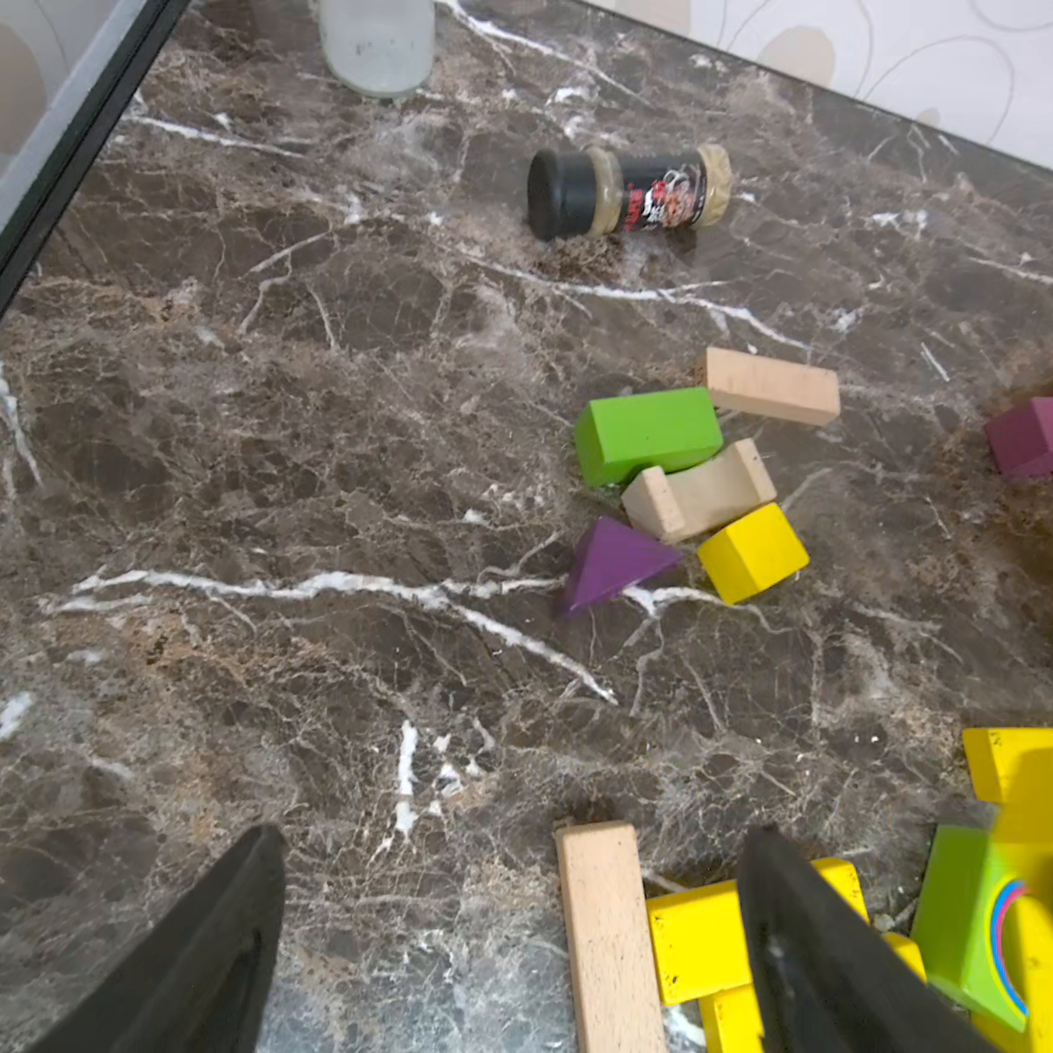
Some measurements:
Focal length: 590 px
(1) If the cube @ (1040, 436) is struck on the side facing away from the yellow block @ (754, 554), which way does it get knocked from the camera's view, right or left?
Solution: left
(2) From the camera's view, would pushing the yellow block @ (754, 554) on its left side make it slide toward the cube @ (1040, 436)?
Solution: yes
